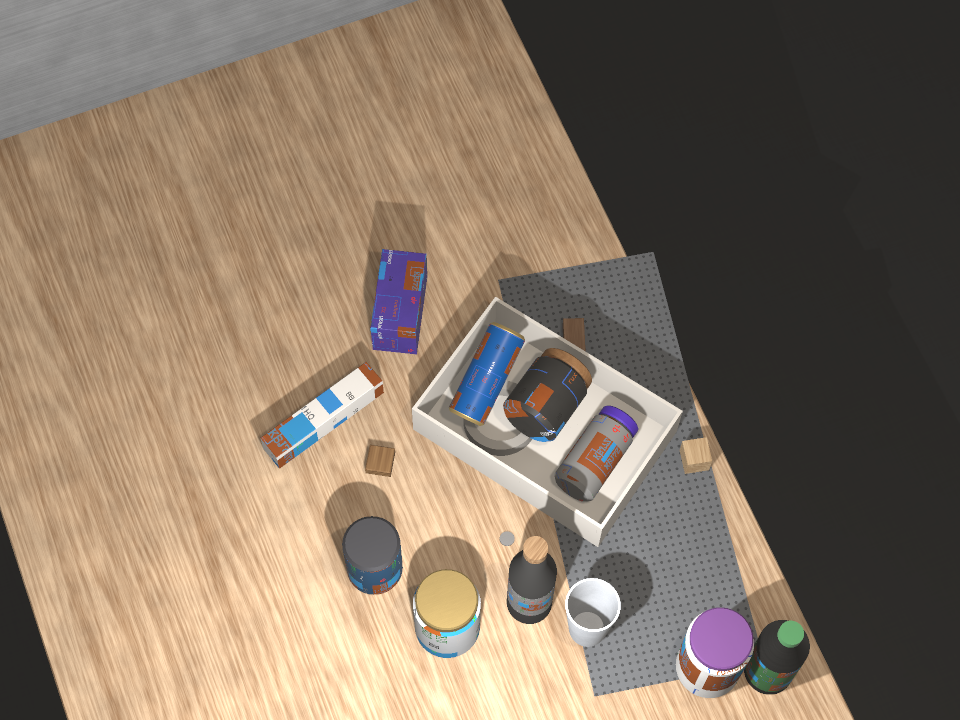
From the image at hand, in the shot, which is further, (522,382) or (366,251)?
(366,251)

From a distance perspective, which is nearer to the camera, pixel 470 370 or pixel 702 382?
pixel 470 370

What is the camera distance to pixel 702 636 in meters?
2.263

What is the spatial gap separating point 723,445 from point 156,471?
3.575 ft

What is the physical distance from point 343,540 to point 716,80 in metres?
1.483

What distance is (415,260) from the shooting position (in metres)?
2.548

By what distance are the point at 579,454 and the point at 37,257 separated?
827 millimetres

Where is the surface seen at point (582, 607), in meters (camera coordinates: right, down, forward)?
(0.133, 0.322, 2.404)

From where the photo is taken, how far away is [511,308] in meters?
2.518

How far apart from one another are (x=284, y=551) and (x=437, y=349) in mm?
356

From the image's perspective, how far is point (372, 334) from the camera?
99.42 inches

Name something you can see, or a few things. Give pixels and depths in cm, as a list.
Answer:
- can [487, 373]: 245.4 cm
- jar [447, 613]: 228.9 cm

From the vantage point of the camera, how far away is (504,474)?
244.8 centimetres

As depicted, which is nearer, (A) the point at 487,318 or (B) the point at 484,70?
(A) the point at 487,318

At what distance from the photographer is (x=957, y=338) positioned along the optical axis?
3259 millimetres

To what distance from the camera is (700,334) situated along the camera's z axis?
3.257m

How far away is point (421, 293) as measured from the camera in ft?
8.321

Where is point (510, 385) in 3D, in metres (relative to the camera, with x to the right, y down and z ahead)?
(0.042, 0.035, 2.524)
